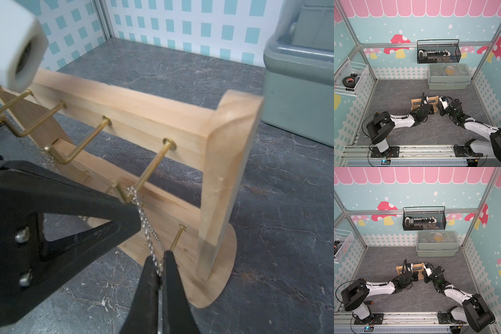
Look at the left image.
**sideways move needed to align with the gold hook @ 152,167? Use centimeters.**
0.3 cm to the left

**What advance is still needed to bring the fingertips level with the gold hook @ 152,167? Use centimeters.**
0.7 cm

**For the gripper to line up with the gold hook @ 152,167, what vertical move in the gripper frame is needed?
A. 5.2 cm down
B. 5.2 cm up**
B. 5.2 cm up

